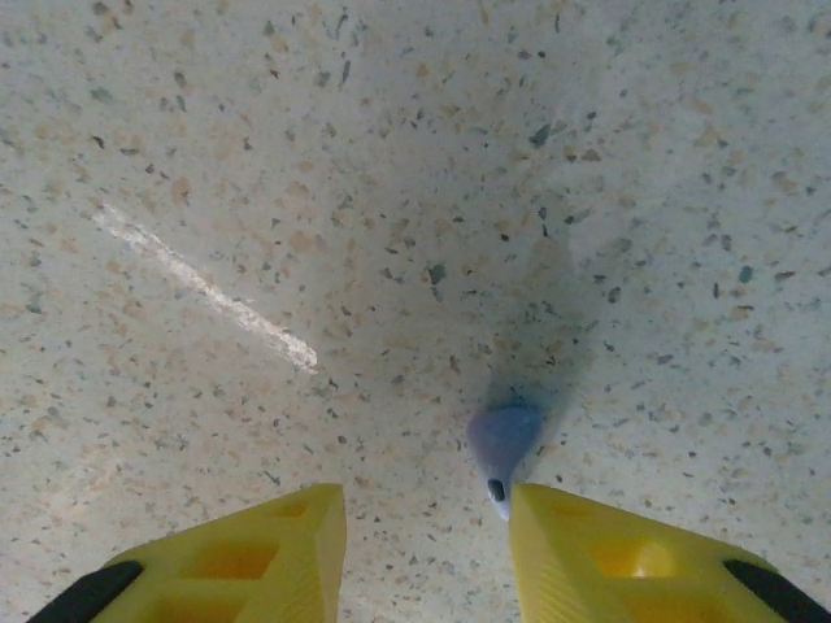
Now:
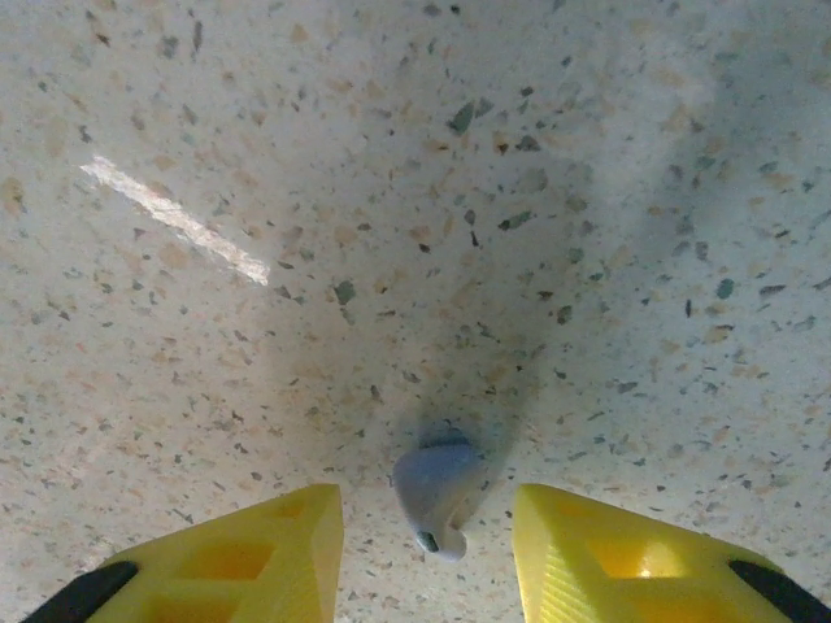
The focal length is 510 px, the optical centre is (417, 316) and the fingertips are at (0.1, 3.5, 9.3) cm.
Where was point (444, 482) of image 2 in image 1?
[505, 446]
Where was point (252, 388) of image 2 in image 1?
[349, 358]
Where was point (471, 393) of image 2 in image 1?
[534, 363]
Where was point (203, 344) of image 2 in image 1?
[313, 317]
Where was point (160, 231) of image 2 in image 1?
[293, 221]
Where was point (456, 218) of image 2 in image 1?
[531, 214]
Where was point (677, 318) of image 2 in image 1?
[706, 299]
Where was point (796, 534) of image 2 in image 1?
[812, 501]
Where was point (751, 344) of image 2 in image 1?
[768, 322]
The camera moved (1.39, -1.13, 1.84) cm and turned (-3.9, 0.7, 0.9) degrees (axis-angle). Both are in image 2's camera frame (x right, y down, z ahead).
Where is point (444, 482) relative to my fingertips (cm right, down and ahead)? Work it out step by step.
In image 1: (505, 446)
Lens distortion: small
Without the rotation = (505, 446) rotated by (3.9, -0.7, -0.9) degrees = (499, 408)
Parallax in y = 408 − 482 = -74 px
Pixels from centre = 408 − 316 = 92 px
Depth = (focal length × move down − pixels from centre × move ahead) / parallax = (510 × (-1.13) − 92 × 1.84) / (-74) = (-576.3 − 169.28) / (-74) = -745.58 / (-74) = 10.1 cm
Right of the camera = (x − centre x) × depth / focal length = (444 − 417) × 10.1 / 510 = 0.5 cm
Down from the camera = (y − centre y) × depth / focal length = (482 − 316) × 10.1 / 510 = 3.3 cm
From the fingertips = (right, down, depth) − fingertips = (0.5, 3.3, 10.1) − (0.1, 3.5, 9.3) = (0.4, -0.2, 0.8) cm
Would the fingertips close on that exact spot? maybe
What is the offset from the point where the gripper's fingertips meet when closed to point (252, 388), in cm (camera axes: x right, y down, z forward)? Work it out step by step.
In image 1: (349, 358)
Lens distortion: small
Without the rotation = (349, 358) rotated by (3.9, -0.7, -0.9) degrees = (343, 324)
Parallax in x = 343 − 252 = 91 px
Pixels from centre = 343 − 417 = -74 px
Depth = (focal length × move right − pixels from centre × move ahead) / parallax = (510 × 1.39 − (-74) × 1.84) / 91 = (708.9 − (-136.16)) / 91 = 845.06 / 91 = 9.3 cm
Right of the camera = (x − centre x) × depth / focal length = (252 − 417) × 9.3 / 510 = -3.0 cm
Down from the camera = (y − centre y) × depth / focal length = (388 − 316) × 9.3 / 510 = 1.3 cm
From the fingertips = (right, down, depth) − fingertips = (-3.0, 1.3, 9.3) − (0.1, 3.5, 9.3) = (-3.1, -2.2, 0.0) cm
Would the fingertips close on that exact spot? no
